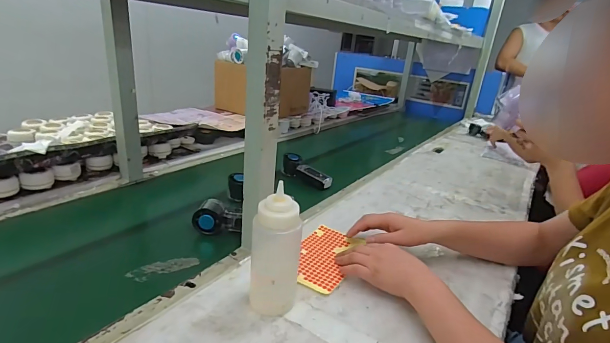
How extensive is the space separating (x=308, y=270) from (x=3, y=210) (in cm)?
64.6

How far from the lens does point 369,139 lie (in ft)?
6.636

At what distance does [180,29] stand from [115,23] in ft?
5.934

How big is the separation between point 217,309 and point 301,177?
1.826 feet

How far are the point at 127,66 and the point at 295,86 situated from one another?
0.850m

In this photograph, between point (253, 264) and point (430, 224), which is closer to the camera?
point (253, 264)

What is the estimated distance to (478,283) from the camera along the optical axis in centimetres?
60.8

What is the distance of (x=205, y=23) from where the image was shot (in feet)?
8.114

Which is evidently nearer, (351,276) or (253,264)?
(253,264)

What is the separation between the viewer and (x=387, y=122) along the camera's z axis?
247.0 cm

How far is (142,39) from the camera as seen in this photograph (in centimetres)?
223.8

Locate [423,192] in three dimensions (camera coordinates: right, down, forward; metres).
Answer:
(0.348, 0.063, 1.001)

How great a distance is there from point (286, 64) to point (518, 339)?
1.261 m

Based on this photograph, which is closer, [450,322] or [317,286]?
[450,322]

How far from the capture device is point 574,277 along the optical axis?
1.426 ft

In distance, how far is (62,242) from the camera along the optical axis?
2.666 feet

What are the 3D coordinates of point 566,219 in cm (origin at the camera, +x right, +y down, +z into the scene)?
(46.8, 8.6, 61.0)

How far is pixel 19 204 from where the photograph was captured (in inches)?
28.73

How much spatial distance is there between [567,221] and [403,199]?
0.368m

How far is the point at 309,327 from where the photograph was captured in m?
0.482

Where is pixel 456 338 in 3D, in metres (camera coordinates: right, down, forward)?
(0.193, 0.213, 0.433)

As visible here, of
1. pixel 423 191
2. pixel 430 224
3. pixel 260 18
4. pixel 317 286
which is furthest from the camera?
pixel 423 191

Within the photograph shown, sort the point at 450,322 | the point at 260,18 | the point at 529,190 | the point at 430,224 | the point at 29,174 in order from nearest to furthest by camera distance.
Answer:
the point at 450,322
the point at 260,18
the point at 430,224
the point at 29,174
the point at 529,190
